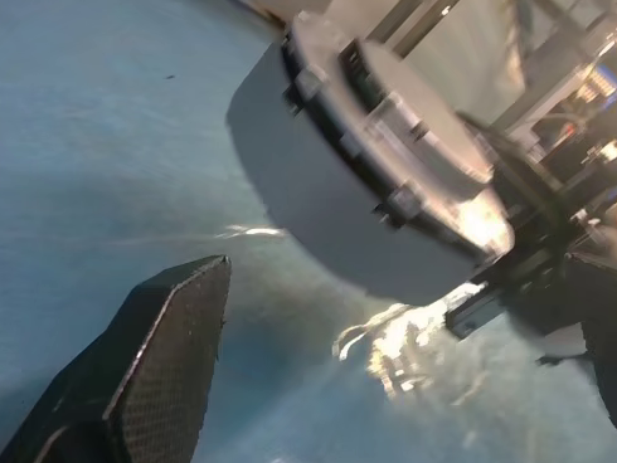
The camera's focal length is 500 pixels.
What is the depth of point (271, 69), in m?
0.12
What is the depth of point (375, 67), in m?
0.13
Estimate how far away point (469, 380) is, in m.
0.29
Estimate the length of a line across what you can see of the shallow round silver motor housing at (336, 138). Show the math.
True span ~ 7.8 cm
Edges: (261, 60), (470, 277)
Apparent span = sqrt((470 - 261)**2 + (277 - 60)**2) = 301 px
